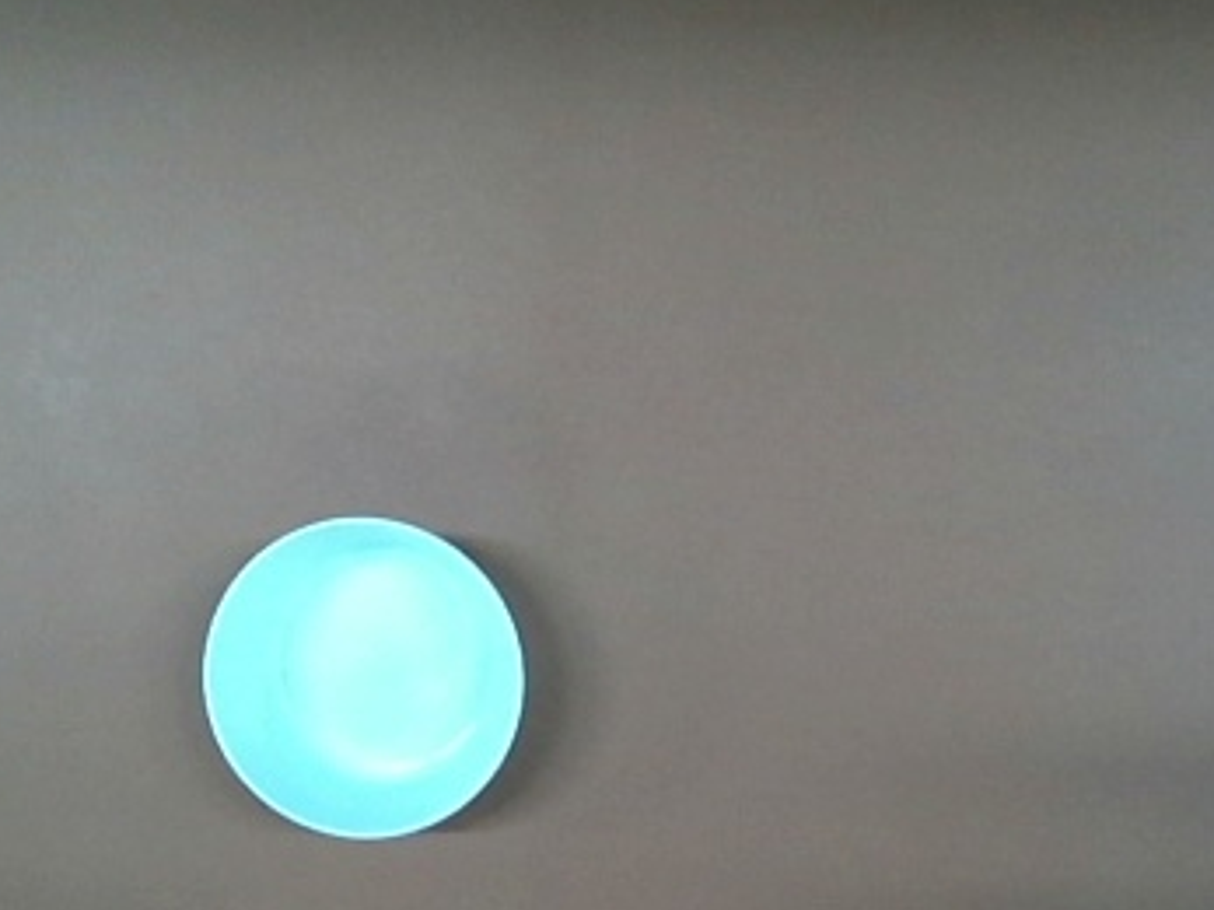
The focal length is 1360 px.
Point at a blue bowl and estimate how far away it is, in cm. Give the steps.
Location: (365, 680)
Edge pixels: (249, 562), (479, 792)
Size in the image = sqrt((479 - 249)^2 + (792 - 562)^2) = 325 px
True size: about 12.3 cm
Depth = focal length * true size / size in the image = 1360 * 12.3 / 325 = 51.5 cm
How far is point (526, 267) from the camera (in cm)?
53.1
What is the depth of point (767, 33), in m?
0.518
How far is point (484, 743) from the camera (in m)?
0.516
